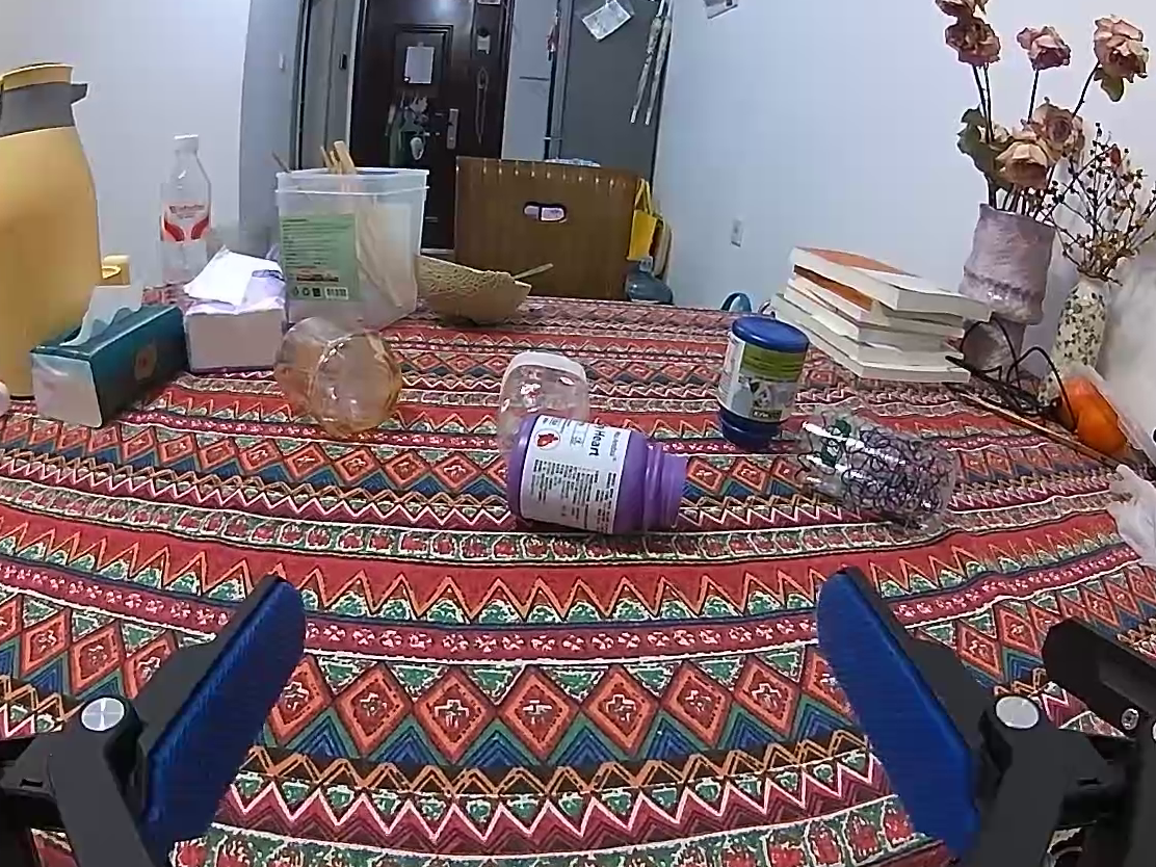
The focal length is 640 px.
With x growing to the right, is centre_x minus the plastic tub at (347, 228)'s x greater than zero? yes
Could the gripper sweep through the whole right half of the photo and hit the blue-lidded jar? yes
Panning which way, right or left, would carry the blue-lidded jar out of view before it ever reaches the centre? left
